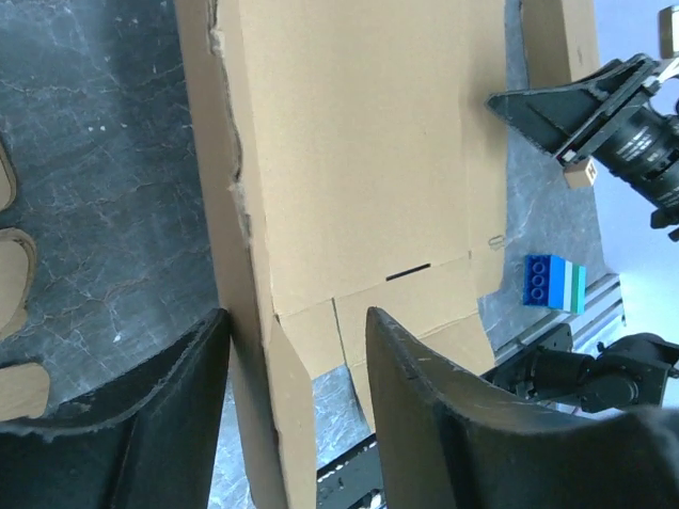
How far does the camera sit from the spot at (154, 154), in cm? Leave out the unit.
29.8

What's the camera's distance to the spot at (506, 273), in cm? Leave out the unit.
57.5

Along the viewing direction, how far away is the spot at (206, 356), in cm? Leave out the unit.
10.5

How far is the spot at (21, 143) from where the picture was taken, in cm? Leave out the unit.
24.8

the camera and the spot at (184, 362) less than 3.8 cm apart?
no

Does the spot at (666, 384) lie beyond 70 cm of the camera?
no

